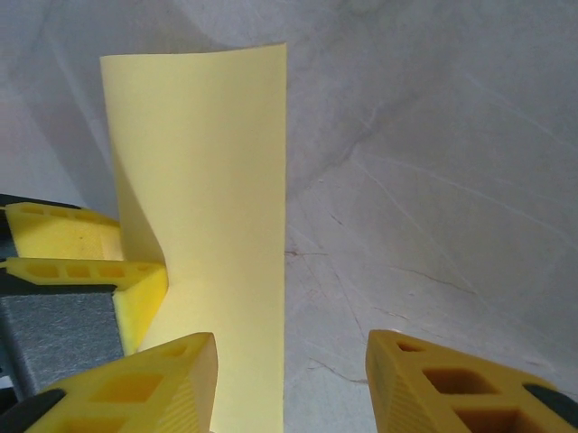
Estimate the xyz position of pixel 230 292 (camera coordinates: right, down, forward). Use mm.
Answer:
(-25, 34, 162)

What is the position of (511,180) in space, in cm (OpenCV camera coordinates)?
(5.9, -1.0, 9.1)

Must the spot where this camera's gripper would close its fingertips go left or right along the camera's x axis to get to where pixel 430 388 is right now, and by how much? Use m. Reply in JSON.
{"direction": "right", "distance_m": 0.024}

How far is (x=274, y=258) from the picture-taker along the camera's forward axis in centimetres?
14.3

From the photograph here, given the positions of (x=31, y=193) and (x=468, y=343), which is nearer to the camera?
(x=468, y=343)

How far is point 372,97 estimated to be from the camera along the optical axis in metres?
0.107

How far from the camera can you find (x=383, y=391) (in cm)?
7.8

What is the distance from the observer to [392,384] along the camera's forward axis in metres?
0.071

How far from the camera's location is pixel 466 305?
10.4 centimetres

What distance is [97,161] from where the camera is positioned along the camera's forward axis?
0.669 feet

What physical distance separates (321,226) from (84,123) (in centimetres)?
16.0

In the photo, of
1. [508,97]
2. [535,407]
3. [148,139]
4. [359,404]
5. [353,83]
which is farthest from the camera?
[148,139]

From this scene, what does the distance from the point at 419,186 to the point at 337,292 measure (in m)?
0.049

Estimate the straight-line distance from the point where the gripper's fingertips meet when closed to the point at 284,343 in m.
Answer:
0.060

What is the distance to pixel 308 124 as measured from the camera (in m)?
0.121

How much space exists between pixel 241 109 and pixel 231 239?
5.5cm

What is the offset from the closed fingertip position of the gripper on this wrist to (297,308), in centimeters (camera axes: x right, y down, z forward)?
(0.4, 0.1, 4.9)

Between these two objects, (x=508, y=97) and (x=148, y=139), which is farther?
(x=148, y=139)

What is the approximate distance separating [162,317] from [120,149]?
92 mm

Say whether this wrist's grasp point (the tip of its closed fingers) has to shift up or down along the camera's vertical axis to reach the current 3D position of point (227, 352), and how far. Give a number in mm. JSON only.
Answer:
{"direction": "down", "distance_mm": 31}

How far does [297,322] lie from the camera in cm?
14.4

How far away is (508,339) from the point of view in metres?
0.100

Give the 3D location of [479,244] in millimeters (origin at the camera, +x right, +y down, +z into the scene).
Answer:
(54, 8, 99)

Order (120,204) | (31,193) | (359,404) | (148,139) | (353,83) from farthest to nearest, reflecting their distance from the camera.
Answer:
(31,193)
(120,204)
(148,139)
(359,404)
(353,83)

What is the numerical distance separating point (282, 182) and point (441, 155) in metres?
0.056

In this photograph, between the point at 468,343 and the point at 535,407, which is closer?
the point at 535,407
